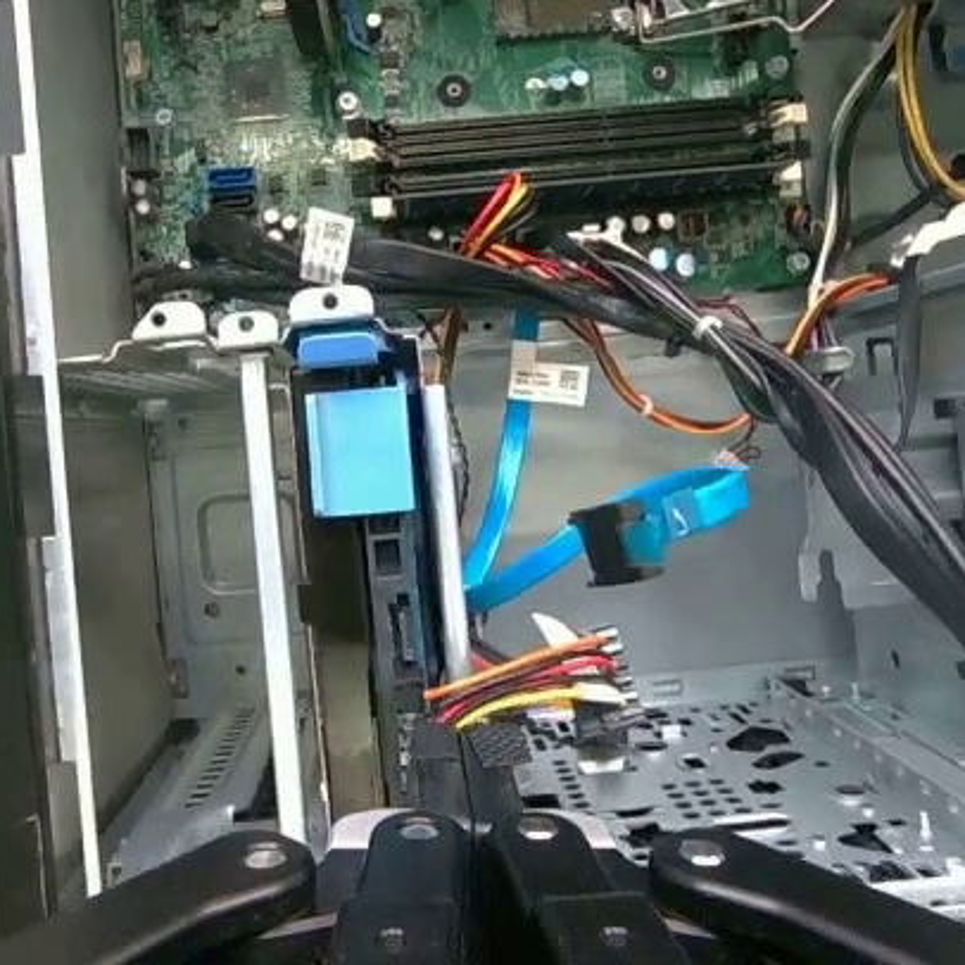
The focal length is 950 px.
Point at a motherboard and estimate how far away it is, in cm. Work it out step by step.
Position in the image: (376, 20)
Edges: (120, 57), (792, 57)
Apparent size = 792 - 120 = 672 px
True size ≈ 24.4 cm
Distance from the camera = focal length * true size / apparent size = 950 * 24.4 / 672 = 34.5 cm
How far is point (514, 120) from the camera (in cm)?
33.5
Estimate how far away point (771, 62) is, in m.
0.342
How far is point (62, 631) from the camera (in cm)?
18.6
